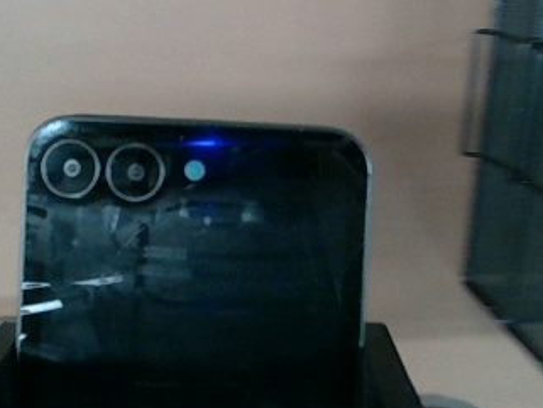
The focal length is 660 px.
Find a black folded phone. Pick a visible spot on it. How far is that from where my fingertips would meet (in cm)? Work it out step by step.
Where the fingertips would meet: at (197, 349), depth ≈ 16.4 cm
Black folded phone: at (190, 312), depth ≈ 14.0 cm
Ahead = object depth - fingertip depth = 14.0 - 16.4 = -2.4 cm
Right of the fingertips ≈ 0.0 cm
Down from the fingertips ≈ -1.7 cm
Distance = sqrt(ahead^2 + right^2 + down^2) = sqrt((-2.4)^2 + 0.0^2 + (-1.7)^2) = 2.9 cm
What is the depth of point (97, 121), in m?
0.139
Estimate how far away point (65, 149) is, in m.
0.139
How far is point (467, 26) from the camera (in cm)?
45.5
